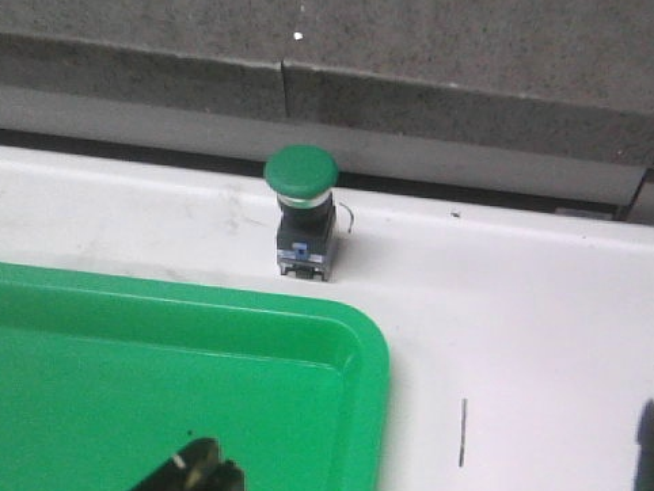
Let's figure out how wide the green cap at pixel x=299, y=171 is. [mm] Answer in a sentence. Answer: A grasp on the green cap at pixel x=299, y=171 requires a jaw opening of about 38 mm.
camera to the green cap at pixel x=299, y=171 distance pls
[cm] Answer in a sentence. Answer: Relative to the camera, the green cap at pixel x=299, y=171 sits at a depth of 34.9 cm.
